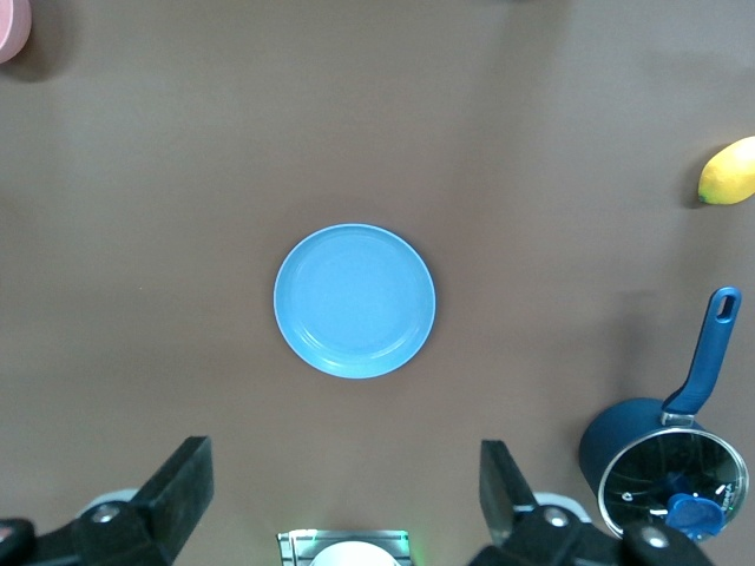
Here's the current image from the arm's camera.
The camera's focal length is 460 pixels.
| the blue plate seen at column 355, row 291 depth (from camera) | 57 centimeters. |
